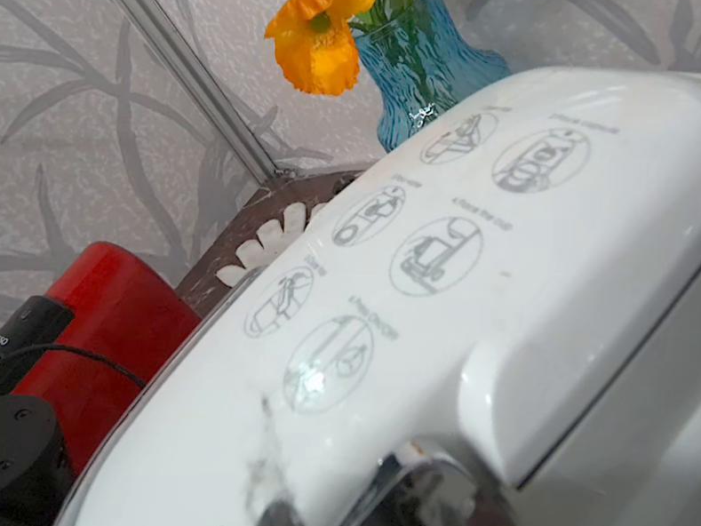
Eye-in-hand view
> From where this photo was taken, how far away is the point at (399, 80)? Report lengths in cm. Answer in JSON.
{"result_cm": 47.0}
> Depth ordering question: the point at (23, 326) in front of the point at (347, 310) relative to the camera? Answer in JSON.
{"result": false}
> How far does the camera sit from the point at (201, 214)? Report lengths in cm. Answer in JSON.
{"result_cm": 89.4}
